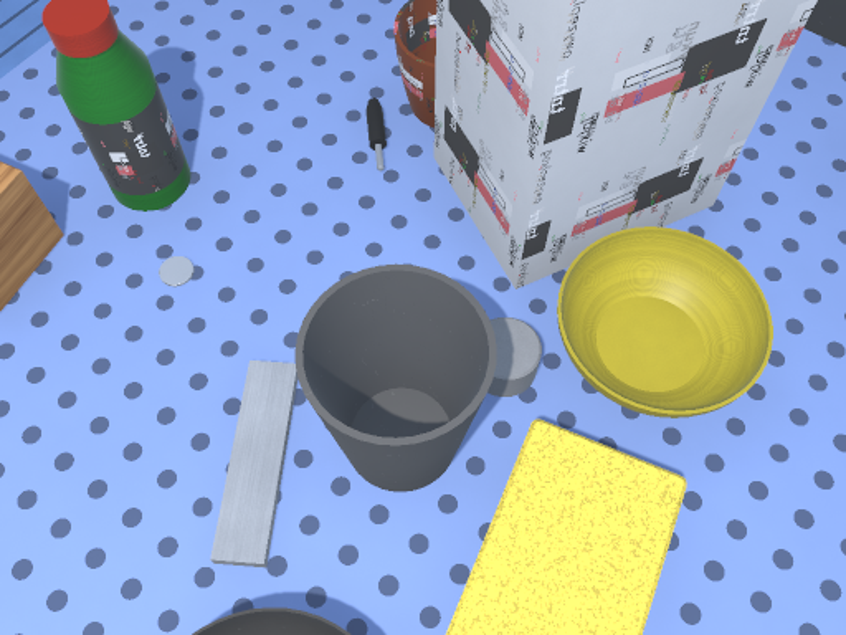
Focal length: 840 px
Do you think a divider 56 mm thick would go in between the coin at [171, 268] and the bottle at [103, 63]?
no
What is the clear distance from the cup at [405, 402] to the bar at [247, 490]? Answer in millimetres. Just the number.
27
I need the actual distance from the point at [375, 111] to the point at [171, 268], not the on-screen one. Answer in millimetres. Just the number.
151
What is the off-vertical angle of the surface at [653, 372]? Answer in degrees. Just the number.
90
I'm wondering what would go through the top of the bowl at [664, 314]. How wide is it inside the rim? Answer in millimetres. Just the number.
100
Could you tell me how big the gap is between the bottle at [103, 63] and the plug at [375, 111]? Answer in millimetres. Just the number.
105
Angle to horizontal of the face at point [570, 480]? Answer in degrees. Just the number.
0
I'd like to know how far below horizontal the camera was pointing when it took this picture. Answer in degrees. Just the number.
61
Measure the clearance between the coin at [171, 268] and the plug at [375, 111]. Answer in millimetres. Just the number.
117
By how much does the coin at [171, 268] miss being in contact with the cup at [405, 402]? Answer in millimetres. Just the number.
117
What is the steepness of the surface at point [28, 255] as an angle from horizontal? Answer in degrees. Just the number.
90
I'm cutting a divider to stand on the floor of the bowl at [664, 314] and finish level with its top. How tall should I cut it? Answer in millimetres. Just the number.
30
